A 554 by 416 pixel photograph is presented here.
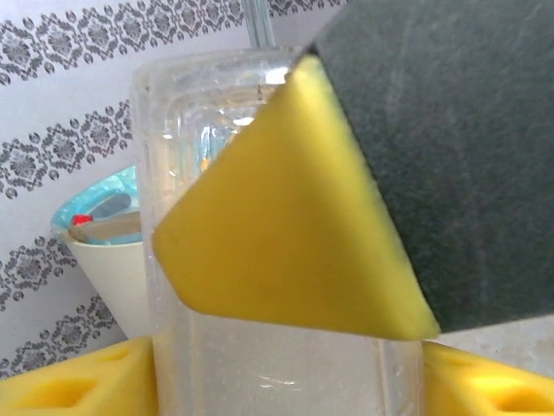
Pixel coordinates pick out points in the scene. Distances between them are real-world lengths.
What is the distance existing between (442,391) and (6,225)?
597 mm

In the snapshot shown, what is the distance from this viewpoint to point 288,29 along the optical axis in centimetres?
78.5

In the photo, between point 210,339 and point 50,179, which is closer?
point 210,339

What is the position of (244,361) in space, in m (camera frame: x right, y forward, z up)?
(-0.009, 0.103, -0.042)

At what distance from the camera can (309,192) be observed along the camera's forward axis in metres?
0.044

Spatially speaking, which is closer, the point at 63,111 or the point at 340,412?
the point at 340,412

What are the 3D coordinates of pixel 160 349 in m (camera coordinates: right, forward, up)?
(-0.029, 0.094, -0.035)

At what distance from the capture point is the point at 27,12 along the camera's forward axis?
50.8cm

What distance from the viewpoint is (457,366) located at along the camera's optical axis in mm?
75

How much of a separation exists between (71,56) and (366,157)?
63.4cm

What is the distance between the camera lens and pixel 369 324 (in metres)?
0.047

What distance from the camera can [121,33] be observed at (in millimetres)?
607

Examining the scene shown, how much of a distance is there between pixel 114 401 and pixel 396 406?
0.071 m

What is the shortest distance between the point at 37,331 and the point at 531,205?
676 mm

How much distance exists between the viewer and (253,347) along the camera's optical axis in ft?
0.339

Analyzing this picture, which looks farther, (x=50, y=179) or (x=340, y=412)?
(x=50, y=179)

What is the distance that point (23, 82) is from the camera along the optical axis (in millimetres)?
514

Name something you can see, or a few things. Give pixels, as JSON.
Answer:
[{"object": "clear bottle", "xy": [223, 373]}]
